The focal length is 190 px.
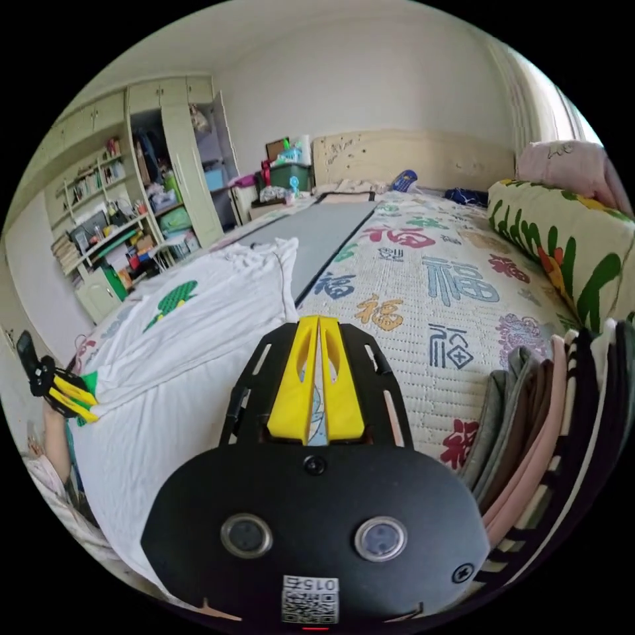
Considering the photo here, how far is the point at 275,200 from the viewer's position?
214.9 centimetres

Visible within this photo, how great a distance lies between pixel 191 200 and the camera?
239.9cm

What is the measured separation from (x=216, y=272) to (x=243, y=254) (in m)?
0.13

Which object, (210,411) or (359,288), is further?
(359,288)

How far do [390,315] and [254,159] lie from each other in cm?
373.1

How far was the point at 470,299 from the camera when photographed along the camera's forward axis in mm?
329

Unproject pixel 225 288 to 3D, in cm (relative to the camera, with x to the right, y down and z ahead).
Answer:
(-25.9, -9.6, 48.8)

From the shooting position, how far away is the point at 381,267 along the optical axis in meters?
0.47

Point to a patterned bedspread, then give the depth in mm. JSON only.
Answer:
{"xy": [430, 284], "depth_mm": 385}

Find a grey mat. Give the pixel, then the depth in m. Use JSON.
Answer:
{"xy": [317, 231], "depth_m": 0.769}

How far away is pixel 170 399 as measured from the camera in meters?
0.25

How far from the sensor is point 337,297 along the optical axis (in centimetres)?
39.9

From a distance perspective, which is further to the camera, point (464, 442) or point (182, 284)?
point (182, 284)

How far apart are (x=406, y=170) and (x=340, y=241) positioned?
2.19 meters

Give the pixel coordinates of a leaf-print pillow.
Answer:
(569, 238)

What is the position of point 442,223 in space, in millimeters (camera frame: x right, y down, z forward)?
(657, -513, 761)

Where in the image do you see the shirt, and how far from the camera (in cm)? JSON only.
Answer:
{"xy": [198, 344], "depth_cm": 33.3}

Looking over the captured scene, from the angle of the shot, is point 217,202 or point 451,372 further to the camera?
point 217,202

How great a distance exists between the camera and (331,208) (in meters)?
1.25

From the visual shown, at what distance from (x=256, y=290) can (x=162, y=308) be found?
0.38m

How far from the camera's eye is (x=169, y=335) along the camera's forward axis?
0.37 metres
